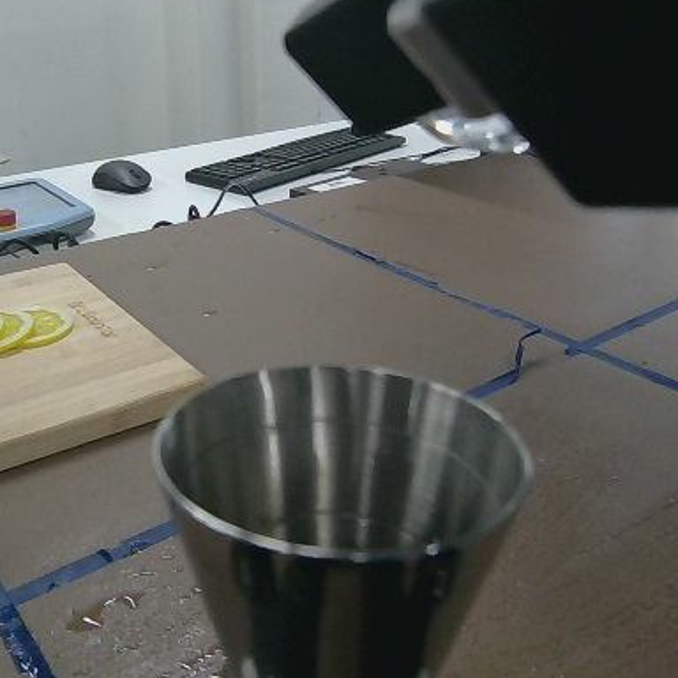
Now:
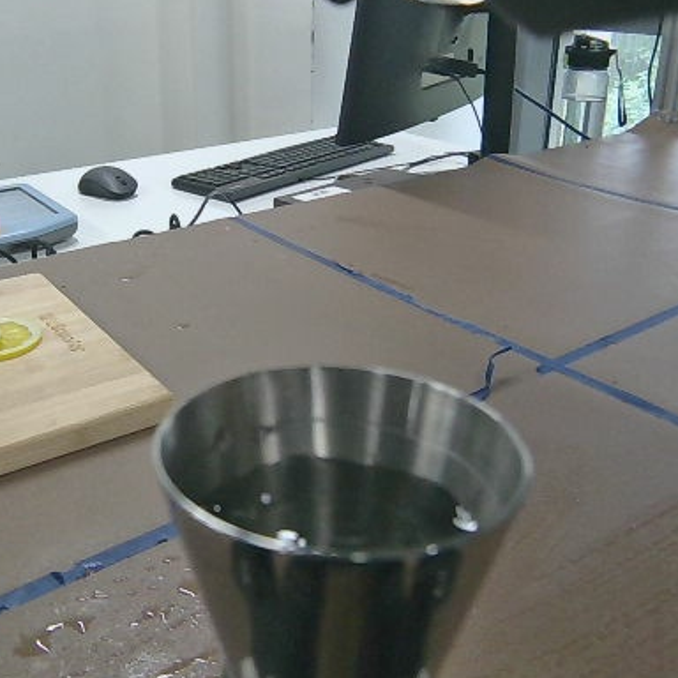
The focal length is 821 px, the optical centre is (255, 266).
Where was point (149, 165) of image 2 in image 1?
[161, 158]
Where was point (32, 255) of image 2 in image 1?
[54, 246]
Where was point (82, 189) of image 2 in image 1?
[96, 183]
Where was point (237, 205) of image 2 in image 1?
[254, 197]
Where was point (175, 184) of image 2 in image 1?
[189, 177]
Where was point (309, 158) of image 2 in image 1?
[322, 150]
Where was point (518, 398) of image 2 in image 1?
[547, 380]
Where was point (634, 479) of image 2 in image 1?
[669, 456]
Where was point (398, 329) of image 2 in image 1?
[424, 314]
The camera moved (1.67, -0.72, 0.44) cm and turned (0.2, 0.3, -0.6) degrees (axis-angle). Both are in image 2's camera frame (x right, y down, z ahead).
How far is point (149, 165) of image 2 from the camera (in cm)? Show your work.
In image 1: (161, 158)
Lens distortion: small
With the camera's turn undone = (161, 158) rotated by (-0.2, -0.3, 0.6) degrees = (158, 160)
Parallax in x = 158 - 149 = 9 px, too small to triangulate
Depth by eye: about 148.1 cm
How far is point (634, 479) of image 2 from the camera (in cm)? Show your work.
In image 1: (669, 456)
Lens distortion: small
With the camera's turn undone = (669, 456) rotated by (-0.2, -0.3, 0.6) degrees = (662, 463)
Parallax in x = 662 - 634 = 28 px
Pixels from centre = 662 - 255 = 407 px
Depth = (focal length * move right - pixels from centre * move ahead) / parallax = (821 * 1.67 - 407 * 0.44) / 28 = (1371.07 - 179.08) / 28 = 1191.99 / 28 = 42.6 cm
